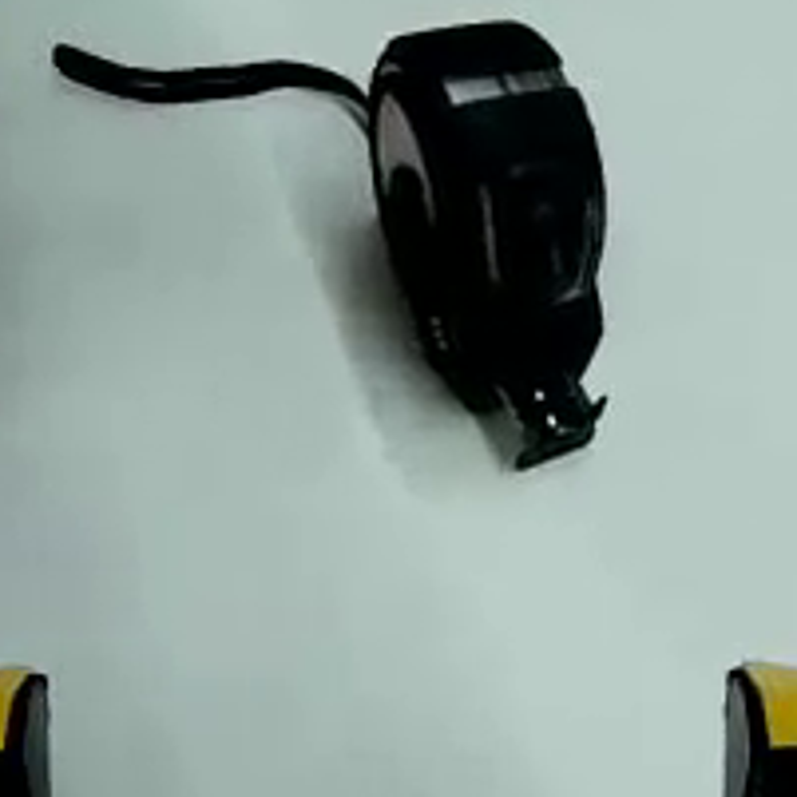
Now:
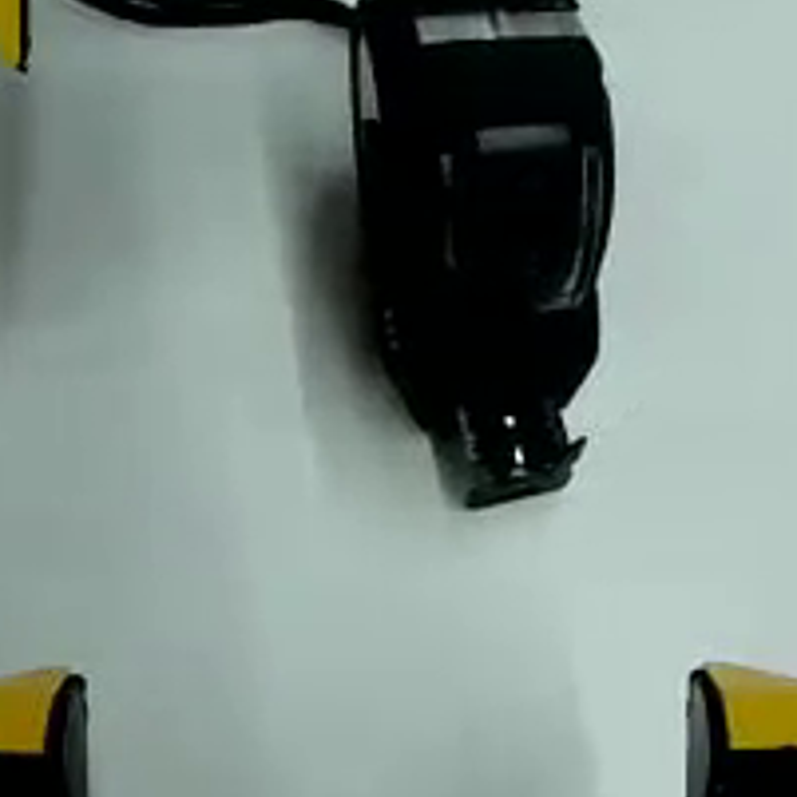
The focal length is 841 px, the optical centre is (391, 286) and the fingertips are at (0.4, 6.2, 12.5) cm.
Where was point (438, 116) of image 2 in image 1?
[473, 161]
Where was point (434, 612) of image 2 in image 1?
[494, 568]
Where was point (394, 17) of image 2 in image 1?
[424, 84]
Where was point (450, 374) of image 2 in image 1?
[487, 363]
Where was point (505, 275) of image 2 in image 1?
[531, 277]
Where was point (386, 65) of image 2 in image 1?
[423, 124]
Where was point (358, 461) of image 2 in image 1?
[420, 446]
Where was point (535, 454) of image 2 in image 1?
[563, 419]
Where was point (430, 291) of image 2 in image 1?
[475, 296]
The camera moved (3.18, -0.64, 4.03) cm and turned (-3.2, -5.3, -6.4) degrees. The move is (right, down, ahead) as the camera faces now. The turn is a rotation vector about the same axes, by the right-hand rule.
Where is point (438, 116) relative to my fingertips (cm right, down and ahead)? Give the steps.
In image 1: (473, 161)
Lens distortion: small
Without the rotation = (473, 161) rotated by (3.2, 5.3, 6.4) degrees = (570, 125)
Parallax in x = 570 - 438 = 132 px
Pixels from centre = 570 - 391 = 179 px
Depth = (focal length · move right - pixels from centre · move ahead) / parallax = (841 · 3.18 - 179 · 4.03) / 132 = (2674.38 - 721.37) / 132 = 1953.01 / 132 = 14.8 cm
Right of the camera = (x - centre x) · depth / focal length = (438 - 391) · 14.8 / 841 = 0.8 cm
Down from the camera = (y - centre y) · depth / focal length = (116 - 286) · 14.8 / 841 = -3.0 cm
From the fingertips = (right, down, depth) - fingertips = (0.8, -3.0, 14.8) - (0.4, 6.2, 12.5) = (0.4, -9.2, 2.3) cm
Between the fingers? no
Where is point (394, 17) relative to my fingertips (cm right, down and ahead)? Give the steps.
In image 1: (424, 84)
Lens distortion: small
Without the rotation = (424, 84) rotated by (3.2, 5.3, 6.4) degrees = (529, 41)
Parallax in x = 529 - 394 = 135 px
Pixels from centre = 529 - 391 = 138 px
Depth = (focal length · move right - pixels from centre · move ahead) / parallax = (841 · 3.18 - 138 · 4.03) / 135 = (2674.38 - 556.14) / 135 = 2118.24 / 135 = 15.7 cm
Right of the camera ≈ 0.1 cm
Down from the camera ≈ -5.2 cm
From the fingertips = (right, down, depth) - fingertips = (0.1, -5.2, 15.7) - (0.4, 6.2, 12.5) = (-0.3, -11.4, 3.2) cm
Between the fingers? no
